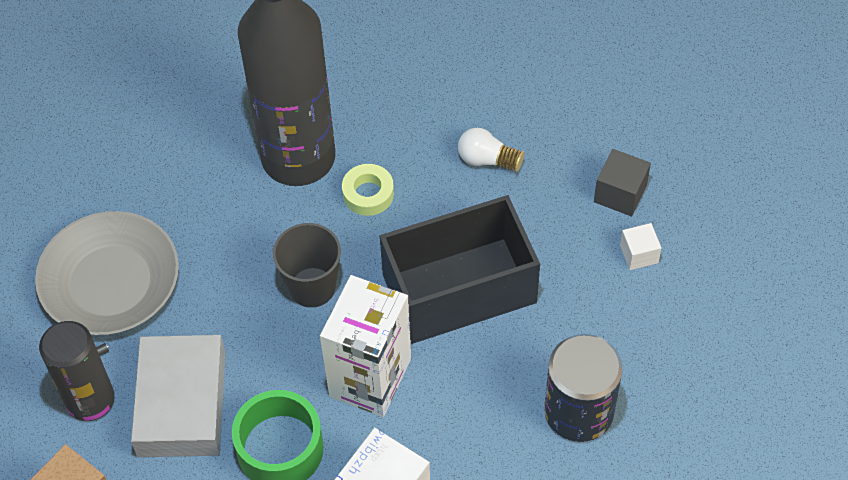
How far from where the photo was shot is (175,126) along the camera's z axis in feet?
6.31

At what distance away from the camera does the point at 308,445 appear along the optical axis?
5.423 ft

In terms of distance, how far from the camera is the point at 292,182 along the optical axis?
73.57 inches

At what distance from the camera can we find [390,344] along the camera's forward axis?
1.64 m

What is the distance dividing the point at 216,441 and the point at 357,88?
0.49 meters

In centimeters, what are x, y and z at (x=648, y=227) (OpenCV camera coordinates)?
(24.9, -1.4, 179.8)

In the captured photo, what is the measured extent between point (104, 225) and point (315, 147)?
0.837 ft

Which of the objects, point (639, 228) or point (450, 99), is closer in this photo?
point (639, 228)

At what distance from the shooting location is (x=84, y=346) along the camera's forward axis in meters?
1.62

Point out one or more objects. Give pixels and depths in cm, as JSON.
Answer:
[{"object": "block", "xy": [622, 182], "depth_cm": 181.3}, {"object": "bulb", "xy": [487, 150], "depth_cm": 185.3}]

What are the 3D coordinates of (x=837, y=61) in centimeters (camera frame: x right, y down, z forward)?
(49.9, -21.5, 195.4)

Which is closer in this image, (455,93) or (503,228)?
(503,228)

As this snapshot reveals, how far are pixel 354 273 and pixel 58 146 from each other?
0.40 metres

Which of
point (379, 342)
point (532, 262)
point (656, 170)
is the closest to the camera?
point (379, 342)

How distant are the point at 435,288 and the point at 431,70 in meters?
0.30

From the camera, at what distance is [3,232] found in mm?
1850

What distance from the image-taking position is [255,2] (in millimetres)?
1662

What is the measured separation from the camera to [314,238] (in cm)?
177.2
